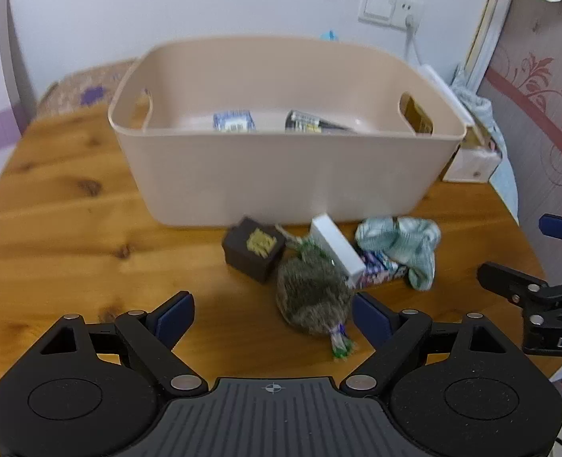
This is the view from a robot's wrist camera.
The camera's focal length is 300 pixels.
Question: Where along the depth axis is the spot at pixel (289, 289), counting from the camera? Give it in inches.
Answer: 8.5 inches

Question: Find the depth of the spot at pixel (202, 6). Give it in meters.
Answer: 0.460 meters

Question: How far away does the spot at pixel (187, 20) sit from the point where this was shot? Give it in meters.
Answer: 0.475 meters

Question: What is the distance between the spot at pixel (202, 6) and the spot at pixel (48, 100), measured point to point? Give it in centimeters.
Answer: 36.0 centimeters

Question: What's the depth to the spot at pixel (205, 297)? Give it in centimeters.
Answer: 22.9 centimeters

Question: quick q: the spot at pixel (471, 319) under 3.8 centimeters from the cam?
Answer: no

